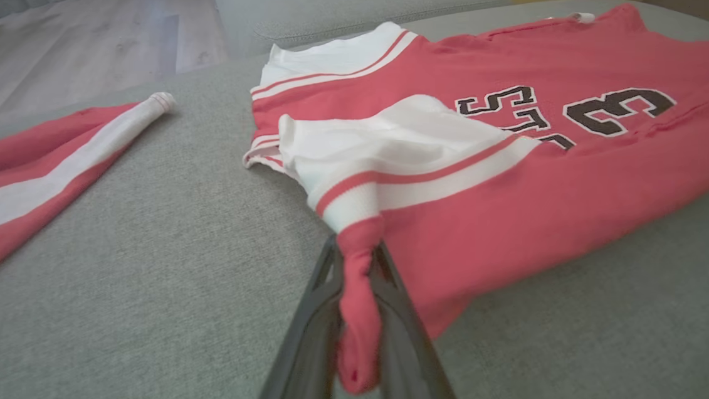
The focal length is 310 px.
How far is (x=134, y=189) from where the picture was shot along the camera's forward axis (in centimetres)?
19.2

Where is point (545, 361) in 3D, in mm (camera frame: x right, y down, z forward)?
(79, 67, 120)

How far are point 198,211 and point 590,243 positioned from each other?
0.664ft

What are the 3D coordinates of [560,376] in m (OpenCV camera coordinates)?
(0.083, 0.071, 0.116)

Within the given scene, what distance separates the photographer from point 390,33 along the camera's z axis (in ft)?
0.973

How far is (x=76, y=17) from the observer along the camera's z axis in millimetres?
2054

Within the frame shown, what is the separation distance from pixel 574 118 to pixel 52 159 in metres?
0.370

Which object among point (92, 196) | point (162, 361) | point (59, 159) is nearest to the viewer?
point (162, 361)

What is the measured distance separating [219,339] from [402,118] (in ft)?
0.519

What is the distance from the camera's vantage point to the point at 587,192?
0.486 feet

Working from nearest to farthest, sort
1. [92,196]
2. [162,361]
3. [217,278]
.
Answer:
[162,361] < [217,278] < [92,196]

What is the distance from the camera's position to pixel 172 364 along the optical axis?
0.122m

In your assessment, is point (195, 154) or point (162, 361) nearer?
point (162, 361)

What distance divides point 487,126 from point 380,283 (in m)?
0.140

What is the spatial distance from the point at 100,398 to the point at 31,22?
10.695 feet

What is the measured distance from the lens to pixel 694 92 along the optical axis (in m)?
0.219

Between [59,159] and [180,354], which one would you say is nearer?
[180,354]

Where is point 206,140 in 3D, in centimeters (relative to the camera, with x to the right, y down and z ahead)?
(-10.7, -4.3, 22.3)

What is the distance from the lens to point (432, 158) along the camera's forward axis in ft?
0.514

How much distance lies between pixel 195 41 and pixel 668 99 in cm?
176.7

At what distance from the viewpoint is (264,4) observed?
598 millimetres

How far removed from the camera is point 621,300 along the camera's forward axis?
0.135 metres

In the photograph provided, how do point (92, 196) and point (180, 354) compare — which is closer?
point (180, 354)
